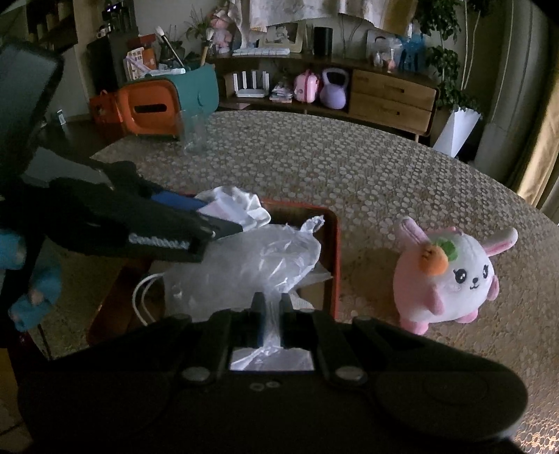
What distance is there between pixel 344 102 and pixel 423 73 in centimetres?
61.4

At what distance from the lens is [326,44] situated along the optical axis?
1317mm

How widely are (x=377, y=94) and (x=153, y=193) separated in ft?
4.801

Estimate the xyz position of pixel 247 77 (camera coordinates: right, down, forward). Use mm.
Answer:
(-197, -1125, 1572)

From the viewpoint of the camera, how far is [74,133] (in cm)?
206.6

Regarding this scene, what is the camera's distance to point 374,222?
320mm

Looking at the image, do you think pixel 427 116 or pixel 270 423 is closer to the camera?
pixel 270 423

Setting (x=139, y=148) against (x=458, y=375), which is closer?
(x=458, y=375)

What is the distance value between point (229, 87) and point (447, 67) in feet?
4.742

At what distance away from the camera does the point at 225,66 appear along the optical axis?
5.075 ft

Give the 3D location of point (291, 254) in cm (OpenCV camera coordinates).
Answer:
(1.0, 1.0, 16.0)

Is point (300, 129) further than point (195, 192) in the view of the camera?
Yes

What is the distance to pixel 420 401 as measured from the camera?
4.1 cm

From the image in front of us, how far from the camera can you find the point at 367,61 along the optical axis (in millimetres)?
1309

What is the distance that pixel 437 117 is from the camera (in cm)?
119.6

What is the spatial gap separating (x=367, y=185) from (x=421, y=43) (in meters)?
1.541

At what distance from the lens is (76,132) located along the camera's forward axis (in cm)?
206.3
